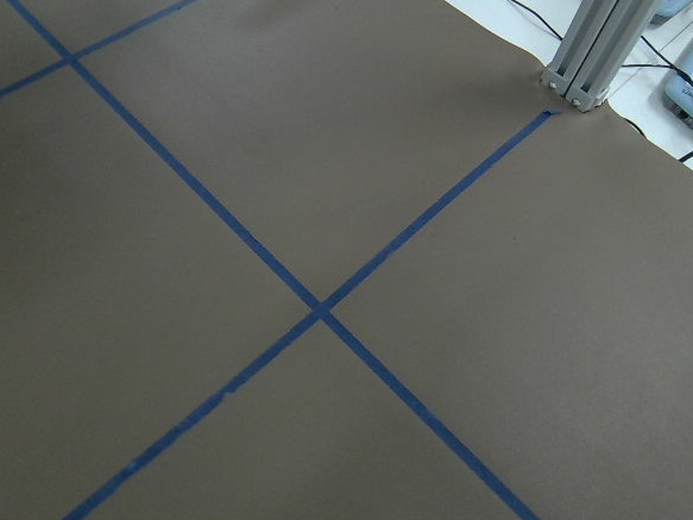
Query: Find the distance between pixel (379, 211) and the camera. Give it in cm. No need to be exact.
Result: 53cm
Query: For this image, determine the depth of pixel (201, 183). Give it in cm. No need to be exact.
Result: 53cm
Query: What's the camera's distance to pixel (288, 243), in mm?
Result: 504mm
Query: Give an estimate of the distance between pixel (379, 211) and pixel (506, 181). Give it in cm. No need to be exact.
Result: 14cm
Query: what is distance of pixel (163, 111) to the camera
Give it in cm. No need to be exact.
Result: 57cm
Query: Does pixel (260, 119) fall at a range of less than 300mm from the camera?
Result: no
